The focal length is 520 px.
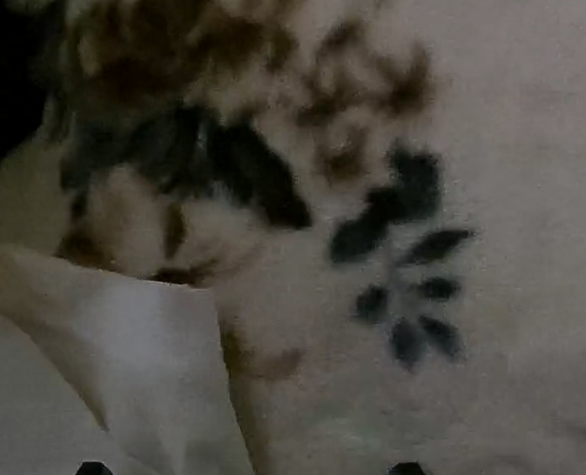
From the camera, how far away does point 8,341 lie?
0.406 feet

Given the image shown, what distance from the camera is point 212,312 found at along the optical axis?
10.3cm

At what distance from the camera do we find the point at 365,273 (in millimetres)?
92

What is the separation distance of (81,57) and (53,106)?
15 millimetres

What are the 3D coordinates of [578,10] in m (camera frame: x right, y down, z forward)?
(0.051, -0.043, 0.077)

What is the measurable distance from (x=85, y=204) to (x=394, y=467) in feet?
0.301

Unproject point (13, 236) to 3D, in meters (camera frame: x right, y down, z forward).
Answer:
(-0.077, -0.003, 0.128)

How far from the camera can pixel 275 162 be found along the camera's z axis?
102 millimetres

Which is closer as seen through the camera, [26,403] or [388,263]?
[388,263]

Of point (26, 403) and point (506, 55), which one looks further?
point (26, 403)

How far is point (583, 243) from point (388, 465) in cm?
5.2

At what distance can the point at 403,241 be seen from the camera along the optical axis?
0.089 metres

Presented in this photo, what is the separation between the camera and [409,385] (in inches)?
3.39

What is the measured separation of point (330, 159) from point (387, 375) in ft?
0.133

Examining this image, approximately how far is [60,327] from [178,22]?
79 millimetres

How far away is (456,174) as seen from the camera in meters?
0.085

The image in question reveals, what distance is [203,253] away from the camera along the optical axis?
0.106m

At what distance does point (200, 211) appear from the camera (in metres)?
0.107

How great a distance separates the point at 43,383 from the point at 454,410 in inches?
3.96

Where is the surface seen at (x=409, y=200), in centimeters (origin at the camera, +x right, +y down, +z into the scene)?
(2.0, -0.7, 8.9)

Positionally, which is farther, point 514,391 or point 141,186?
point 141,186
